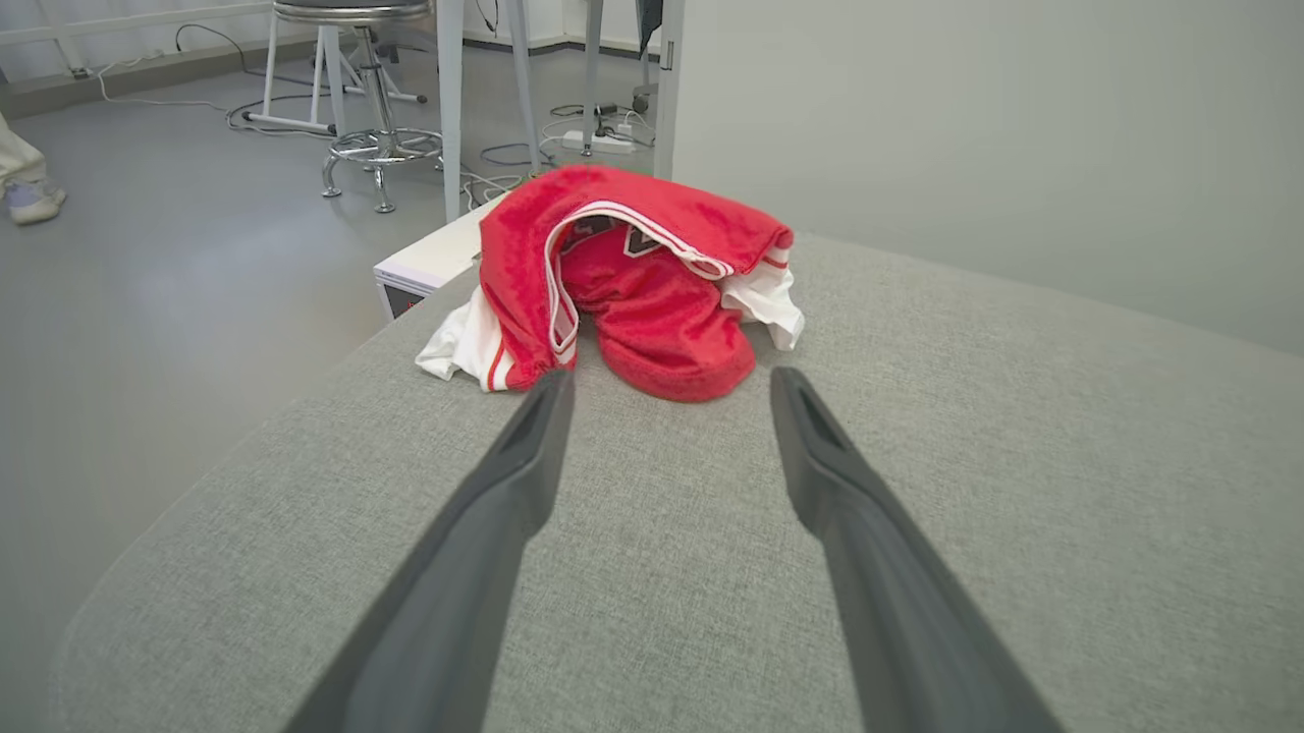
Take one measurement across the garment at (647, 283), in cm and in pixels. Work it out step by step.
True size ≈ 17.9 cm
Edges: (480, 275), (787, 291)
Size in the image = sqrt((787 - 480)^2 + (291 - 275)^2) = 307 px
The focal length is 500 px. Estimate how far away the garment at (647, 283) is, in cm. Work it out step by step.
Distance = focal length * true size / size in the image = 500 * 17.9 / 307 = 29.2 cm
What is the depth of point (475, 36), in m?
2.802
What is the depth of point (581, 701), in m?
0.166
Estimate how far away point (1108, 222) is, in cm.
53.0
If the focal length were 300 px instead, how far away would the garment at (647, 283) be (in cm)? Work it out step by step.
Distance = focal length * true size / size in the image = 300 * 17.9 / 307 = 17.5 cm
